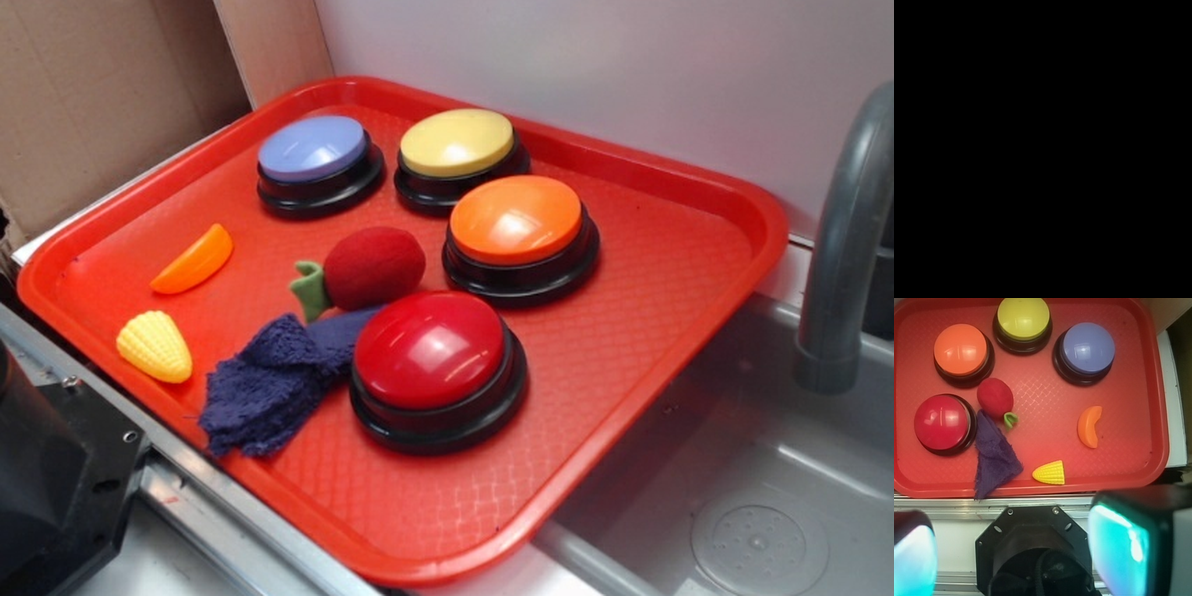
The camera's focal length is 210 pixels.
### I need to know: is the orange button at (960, 350) over 63 centimetres from the camera?
no

### Let me know the depth of the spot at (1107, 382). Tell me briefly.
Roughly 31.9 centimetres from the viewpoint.

### What depth would a depth sensor at the camera report for the spot at (944, 366)? Tell me briefly.
Its depth is about 25.3 centimetres.

### What depth does the camera see the small glossy orange slice-shaped wedge at (1090, 427) at? Tell me briefly.
The depth is 29.5 centimetres.

### Find the distance between the red tray at (1136, 422) and the camera. Tell me briefly.
32.3 centimetres or so.

### Which is closest to the camera between the spot at (1073, 493) and the spot at (1187, 415)? Tell me briefly.
Pretty sure it's the spot at (1073, 493).

### Camera-to-spot at (1073, 397) range? Tell me briefly.
About 30.9 centimetres from the camera.

### Judging from the image, how far is the red tray at (1136, 422) from the spot at (1187, 415)? Tell me briefly.
I'd say 9.7 centimetres.

